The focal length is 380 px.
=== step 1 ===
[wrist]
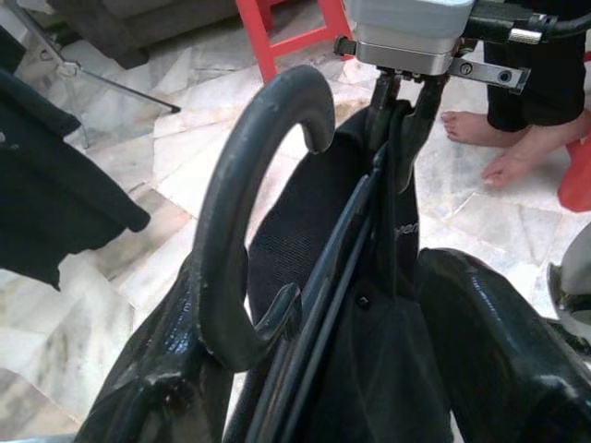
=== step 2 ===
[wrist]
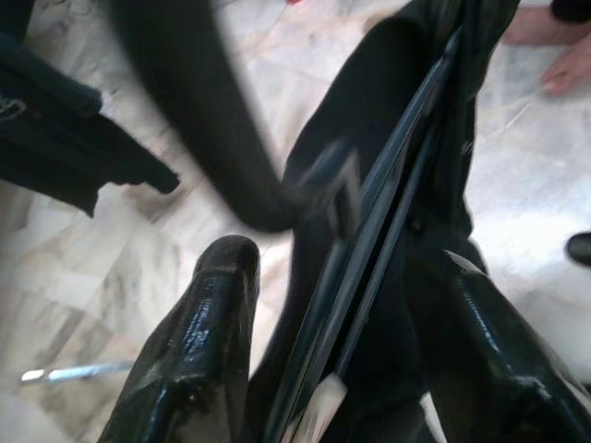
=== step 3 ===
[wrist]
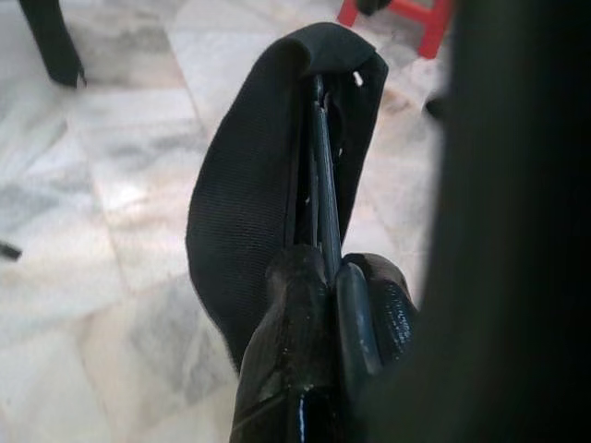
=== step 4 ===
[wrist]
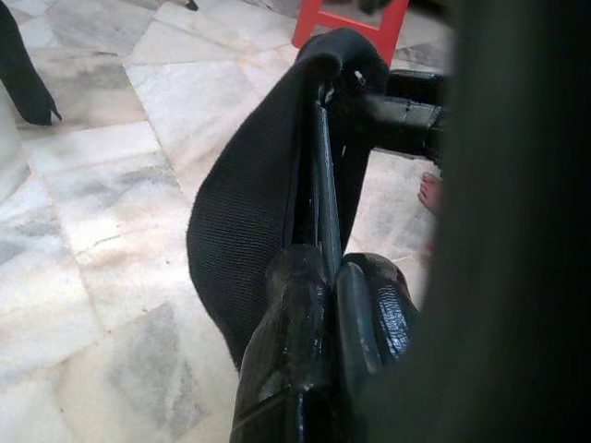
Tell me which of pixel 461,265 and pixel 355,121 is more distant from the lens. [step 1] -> pixel 355,121
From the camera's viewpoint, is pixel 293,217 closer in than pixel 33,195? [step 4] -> yep
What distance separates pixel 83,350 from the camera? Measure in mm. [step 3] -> 708
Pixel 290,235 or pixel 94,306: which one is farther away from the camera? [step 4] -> pixel 94,306
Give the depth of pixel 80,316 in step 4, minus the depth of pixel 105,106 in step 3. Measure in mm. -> -170
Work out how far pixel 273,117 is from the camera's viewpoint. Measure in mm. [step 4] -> 130
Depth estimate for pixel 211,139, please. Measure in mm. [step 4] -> 1014
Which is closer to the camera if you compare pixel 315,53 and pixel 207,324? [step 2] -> pixel 207,324
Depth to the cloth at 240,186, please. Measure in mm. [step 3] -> 129
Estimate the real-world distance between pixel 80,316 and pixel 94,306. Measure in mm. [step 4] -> 30
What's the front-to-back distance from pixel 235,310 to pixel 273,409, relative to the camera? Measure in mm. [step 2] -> 29
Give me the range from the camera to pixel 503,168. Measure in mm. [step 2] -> 797
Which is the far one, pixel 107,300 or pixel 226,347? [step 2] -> pixel 107,300
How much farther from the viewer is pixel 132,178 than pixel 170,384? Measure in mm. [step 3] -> 160
